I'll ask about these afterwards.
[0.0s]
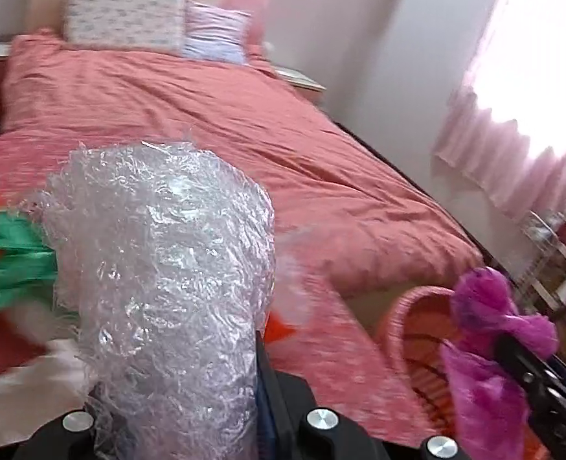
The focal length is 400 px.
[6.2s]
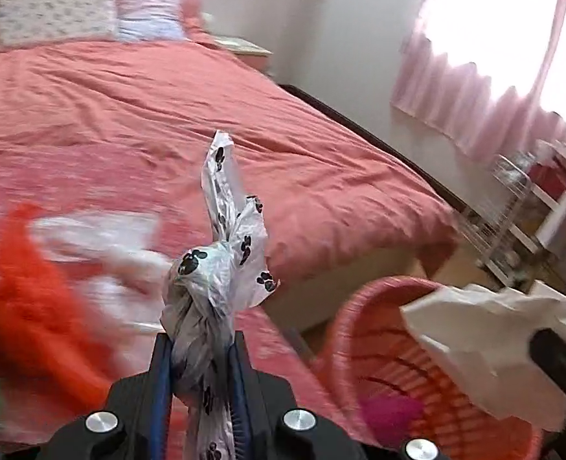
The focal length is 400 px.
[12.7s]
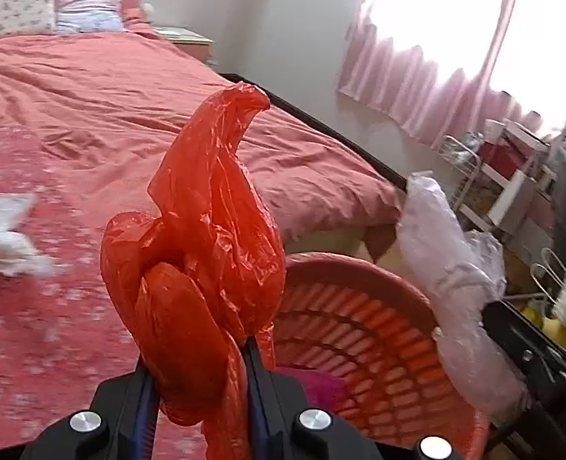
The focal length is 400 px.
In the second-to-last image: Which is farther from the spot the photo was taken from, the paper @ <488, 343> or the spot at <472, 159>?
The spot at <472, 159> is deeper.
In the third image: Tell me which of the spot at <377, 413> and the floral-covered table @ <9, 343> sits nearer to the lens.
The floral-covered table @ <9, 343> is closer.
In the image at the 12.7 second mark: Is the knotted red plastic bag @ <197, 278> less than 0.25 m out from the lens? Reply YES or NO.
YES
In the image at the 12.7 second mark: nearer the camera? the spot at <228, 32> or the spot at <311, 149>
Closer: the spot at <311, 149>
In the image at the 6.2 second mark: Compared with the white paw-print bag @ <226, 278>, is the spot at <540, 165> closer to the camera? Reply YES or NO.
NO
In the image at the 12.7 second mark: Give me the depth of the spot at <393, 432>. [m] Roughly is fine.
I'd say 0.4 m.
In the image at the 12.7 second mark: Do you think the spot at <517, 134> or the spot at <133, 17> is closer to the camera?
Closer: the spot at <517, 134>
